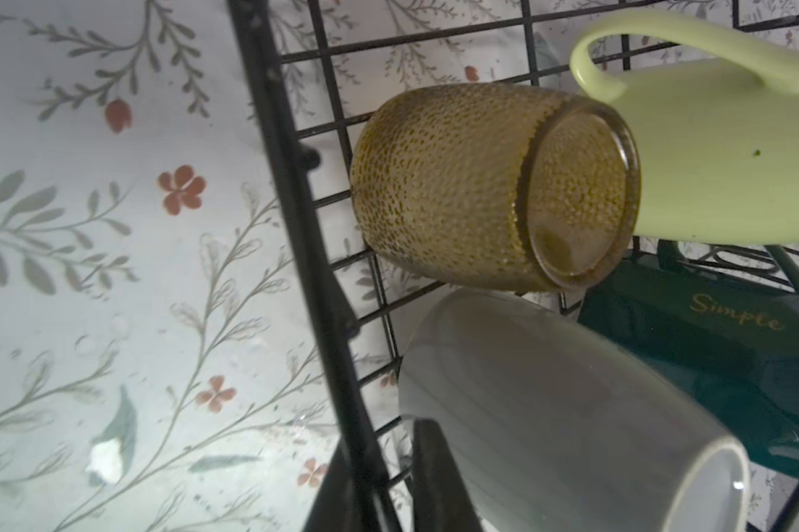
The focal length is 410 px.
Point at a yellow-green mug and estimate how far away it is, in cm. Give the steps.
Position in the image: (765, 126)
Edges: (721, 242), (738, 31)
Apparent size = √((738 − 721)² + (242 − 31)²) = 212 px
Real size ≈ 7.6 cm
Depth = focal length × real size / apparent size = 410 × 7.6 / 212 = 14.7 cm
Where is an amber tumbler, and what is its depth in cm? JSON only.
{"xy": [494, 172], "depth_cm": 11.0}
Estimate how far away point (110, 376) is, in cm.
15.2
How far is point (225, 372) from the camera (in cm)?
17.2
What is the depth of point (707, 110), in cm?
16.5
